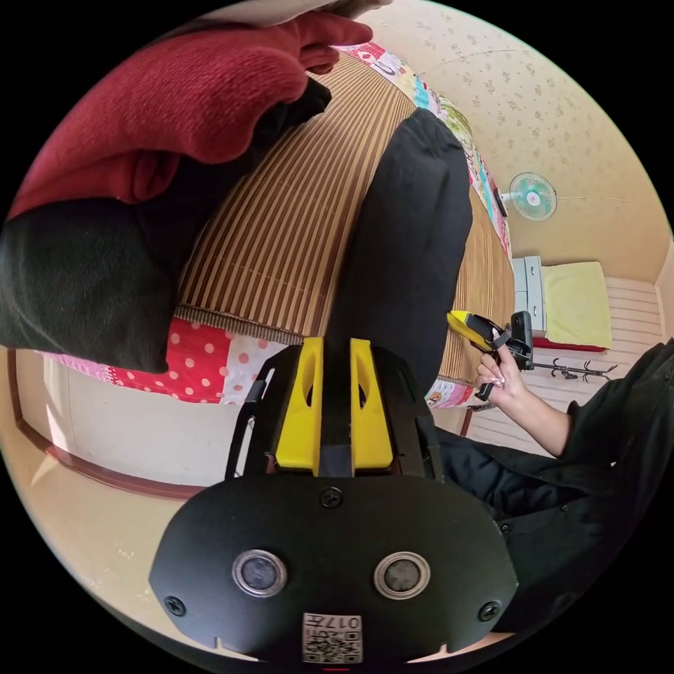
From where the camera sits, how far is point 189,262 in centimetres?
14.7

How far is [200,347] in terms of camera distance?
16.7 cm

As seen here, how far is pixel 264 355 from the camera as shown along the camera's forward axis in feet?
0.67

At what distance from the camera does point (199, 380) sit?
0.575 feet

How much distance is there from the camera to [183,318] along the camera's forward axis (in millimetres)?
152

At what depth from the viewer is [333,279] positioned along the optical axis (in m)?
0.24

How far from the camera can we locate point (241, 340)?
18.7 cm

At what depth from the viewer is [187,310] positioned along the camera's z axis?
0.15 metres

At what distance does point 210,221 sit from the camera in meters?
0.15
